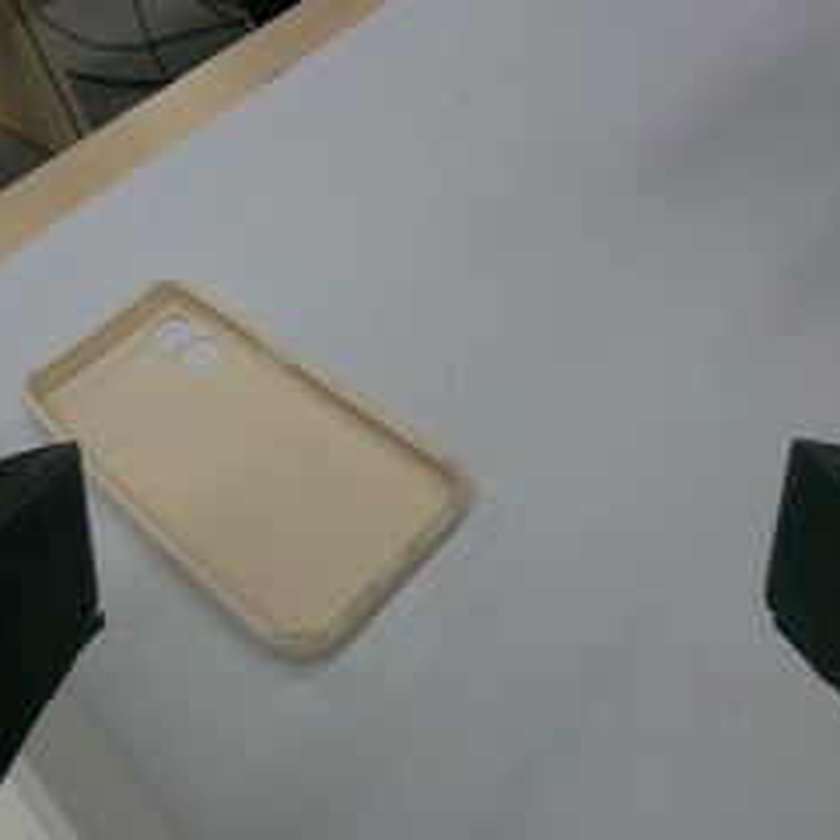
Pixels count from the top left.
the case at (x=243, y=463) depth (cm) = 26.5
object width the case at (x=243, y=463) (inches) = 3.2
